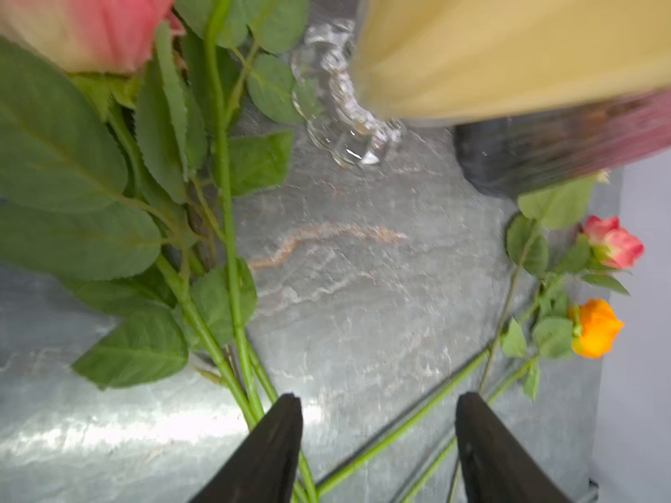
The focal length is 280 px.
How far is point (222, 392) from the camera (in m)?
0.161
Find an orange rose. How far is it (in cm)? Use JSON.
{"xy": [599, 327], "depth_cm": 37.1}
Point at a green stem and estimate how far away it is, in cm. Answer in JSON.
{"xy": [210, 40], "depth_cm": 13.1}
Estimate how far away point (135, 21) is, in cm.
9.0
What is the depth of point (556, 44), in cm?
7.8
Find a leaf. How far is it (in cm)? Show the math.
Pixel: (107, 243)
Edges: (64, 278), (65, 213)
Span in pixels = √((65 - 64)² + (278 - 213)²) = 65 px
Physical span ≈ 2.4 cm
Distance from the camera = focal length · physical span / span in pixels = 280 · 2.4 / 65 = 10.3 cm
